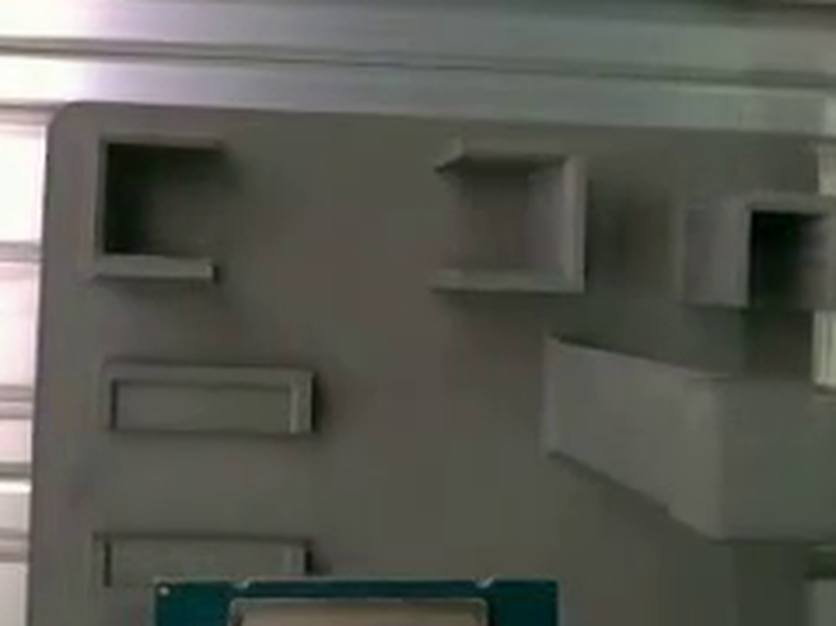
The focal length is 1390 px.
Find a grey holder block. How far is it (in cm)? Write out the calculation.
Pixel: (746, 456)
Edges: (681, 522), (706, 371)
Apparent span = √((706 - 681)² + (522 - 371)²) = 153 px
True span ≈ 2.9 cm
Depth = focal length · true span / apparent span = 1390 · 2.9 / 153 = 26.3 cm
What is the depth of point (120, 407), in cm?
37.4
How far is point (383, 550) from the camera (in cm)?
38.6
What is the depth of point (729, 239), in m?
0.357
